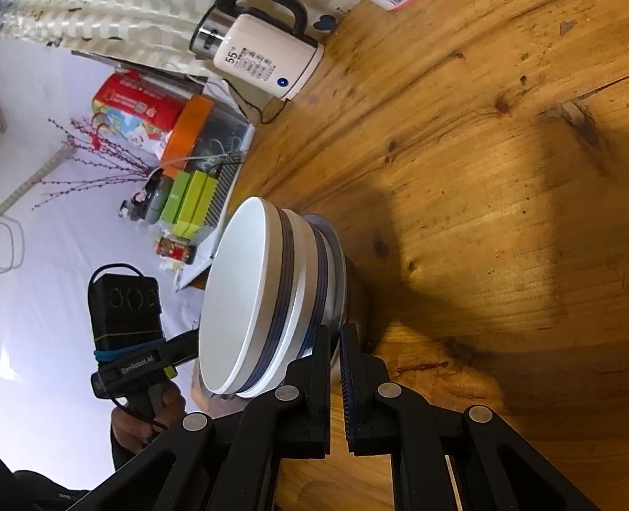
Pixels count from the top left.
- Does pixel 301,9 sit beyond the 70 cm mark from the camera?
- no
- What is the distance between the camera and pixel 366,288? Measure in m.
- approximately 0.179 m
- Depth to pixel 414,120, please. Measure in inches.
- approximately 7.3 in
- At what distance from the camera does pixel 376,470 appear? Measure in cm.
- approximately 12.2 cm
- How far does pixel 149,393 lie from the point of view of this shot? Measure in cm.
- approximately 21.5 cm
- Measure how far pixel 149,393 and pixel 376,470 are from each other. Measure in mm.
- approximately 206 mm
